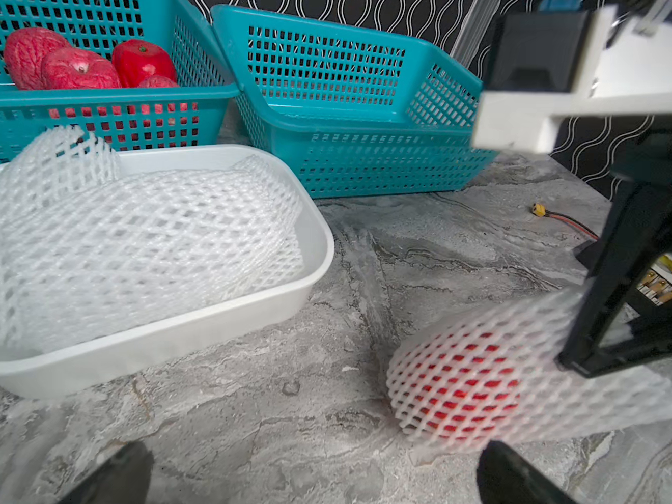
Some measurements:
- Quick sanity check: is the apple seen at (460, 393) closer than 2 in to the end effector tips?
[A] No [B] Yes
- [A] No
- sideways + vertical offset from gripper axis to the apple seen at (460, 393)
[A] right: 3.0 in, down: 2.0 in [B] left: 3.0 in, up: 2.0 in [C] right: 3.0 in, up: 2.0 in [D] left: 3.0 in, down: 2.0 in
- [A] right: 3.0 in, down: 2.0 in
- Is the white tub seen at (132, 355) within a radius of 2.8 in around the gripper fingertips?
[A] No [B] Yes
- [A] No
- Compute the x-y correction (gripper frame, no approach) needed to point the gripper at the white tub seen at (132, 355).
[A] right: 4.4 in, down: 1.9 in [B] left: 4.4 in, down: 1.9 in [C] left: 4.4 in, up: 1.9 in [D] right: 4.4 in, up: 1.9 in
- [B] left: 4.4 in, down: 1.9 in
